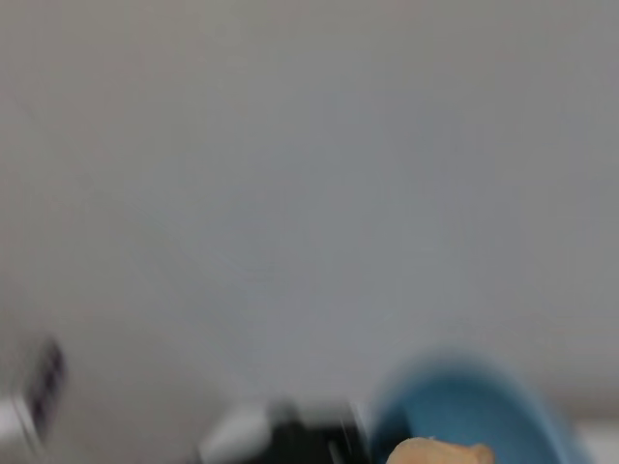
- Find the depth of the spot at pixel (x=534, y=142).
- 37.1 cm
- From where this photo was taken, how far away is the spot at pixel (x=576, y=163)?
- 36.6 cm
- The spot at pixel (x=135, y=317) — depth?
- 80.1 cm
